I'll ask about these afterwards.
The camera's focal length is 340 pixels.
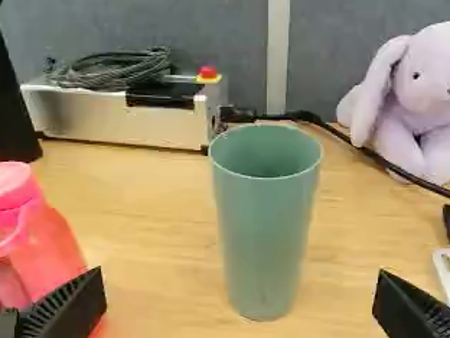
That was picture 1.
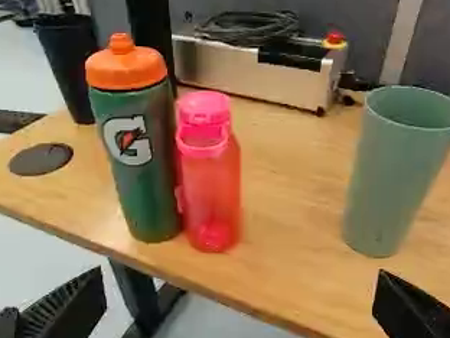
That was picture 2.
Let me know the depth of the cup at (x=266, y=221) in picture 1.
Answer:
244 mm
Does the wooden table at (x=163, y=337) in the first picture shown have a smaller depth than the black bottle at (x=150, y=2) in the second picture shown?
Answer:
Yes
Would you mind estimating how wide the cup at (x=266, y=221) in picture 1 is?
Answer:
68 mm
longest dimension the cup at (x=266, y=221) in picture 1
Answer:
173 mm
